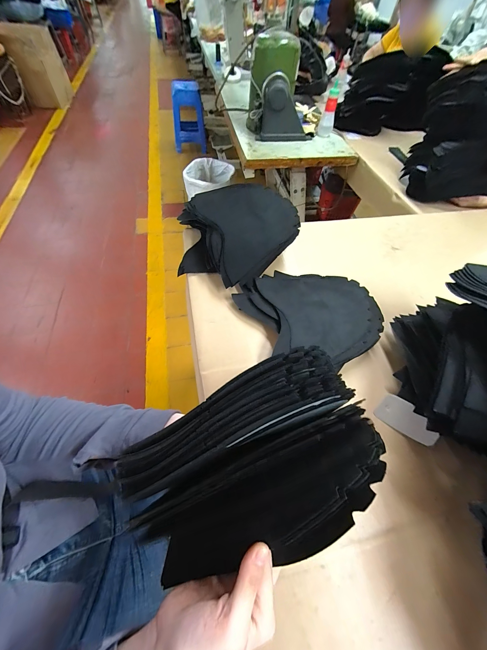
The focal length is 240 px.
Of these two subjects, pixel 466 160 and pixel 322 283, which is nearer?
pixel 322 283

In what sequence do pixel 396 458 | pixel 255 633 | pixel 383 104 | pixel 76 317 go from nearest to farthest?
pixel 255 633 → pixel 396 458 → pixel 383 104 → pixel 76 317

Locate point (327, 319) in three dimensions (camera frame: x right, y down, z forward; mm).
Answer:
(179, -12, 519)

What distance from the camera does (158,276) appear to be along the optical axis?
159.0 centimetres

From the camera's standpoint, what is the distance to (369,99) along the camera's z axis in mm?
1134

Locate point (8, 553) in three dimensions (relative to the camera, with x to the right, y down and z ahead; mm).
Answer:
(-276, 267, 285)

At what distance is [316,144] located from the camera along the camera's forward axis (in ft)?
3.925

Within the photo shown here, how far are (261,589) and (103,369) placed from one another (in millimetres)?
1295

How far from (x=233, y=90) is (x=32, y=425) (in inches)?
86.22

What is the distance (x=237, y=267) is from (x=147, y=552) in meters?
0.571

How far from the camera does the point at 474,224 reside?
81.2 cm

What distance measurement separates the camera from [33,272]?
1.523 meters

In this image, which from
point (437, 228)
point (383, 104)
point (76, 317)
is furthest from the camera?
point (76, 317)

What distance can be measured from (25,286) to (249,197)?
1560 millimetres

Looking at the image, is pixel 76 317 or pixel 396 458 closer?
pixel 396 458

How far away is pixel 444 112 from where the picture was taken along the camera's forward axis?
822 mm

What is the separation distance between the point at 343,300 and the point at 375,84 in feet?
4.002

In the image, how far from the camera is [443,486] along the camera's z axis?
39.4cm

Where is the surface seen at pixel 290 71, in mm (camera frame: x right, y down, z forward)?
(214, -1146, 1100)

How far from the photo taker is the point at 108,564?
15.11 inches

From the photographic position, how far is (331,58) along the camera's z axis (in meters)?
1.700

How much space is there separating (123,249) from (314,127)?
1431 millimetres

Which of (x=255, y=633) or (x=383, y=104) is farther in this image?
(x=383, y=104)
